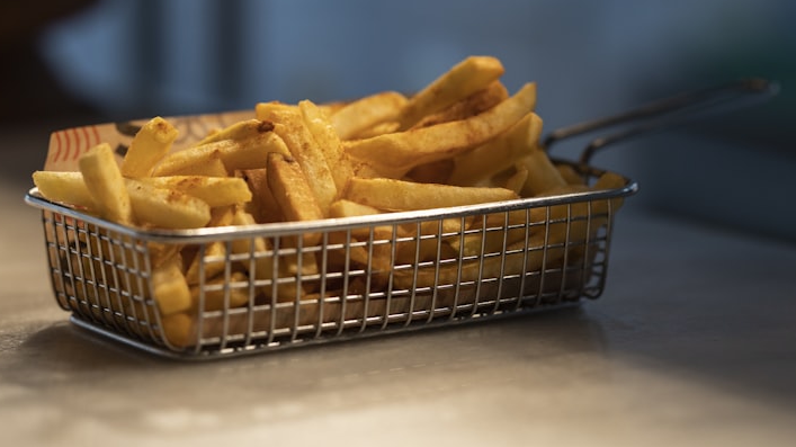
Camera distance of pixel column 119, row 279?
a. 1.242 meters
b. 0.827 meters
c. 1.867 meters
d. 0.550 meters
Answer: b
For this image, determine the depth of pixel column 470, row 438.
a. 0.761 meters
b. 1.327 meters
Answer: a
What's the camera depth reading for the wire fry basket @ column 351, row 260?
a. 1.274 meters
b. 0.835 meters
Answer: b
How far do you reckon the pile of french fries @ column 321, row 187 is from the golden french fry @ column 441, row 137?
a. 0.027 meters
b. 0.054 meters
c. 0.014 meters
d. 0.007 meters
Answer: b
